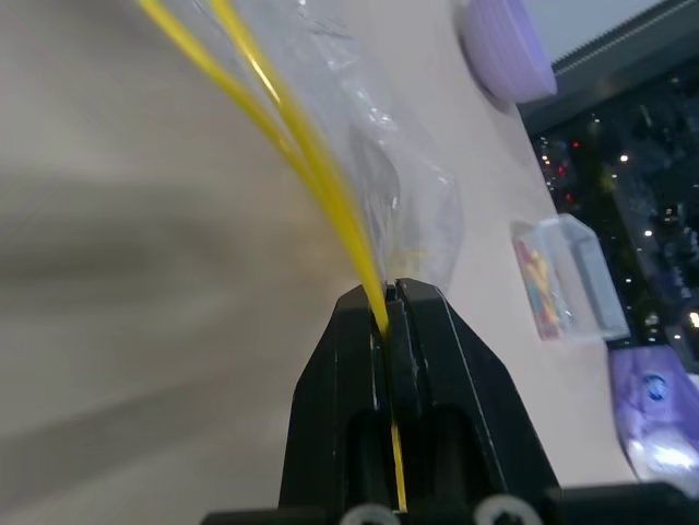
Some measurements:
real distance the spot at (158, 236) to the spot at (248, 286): 0.031 m.
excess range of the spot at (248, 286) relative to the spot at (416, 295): 0.055 m.
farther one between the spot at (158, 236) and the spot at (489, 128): The spot at (489, 128).
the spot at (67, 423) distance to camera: 0.087 m.
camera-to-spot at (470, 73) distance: 0.401 m.
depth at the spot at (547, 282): 0.310 m.
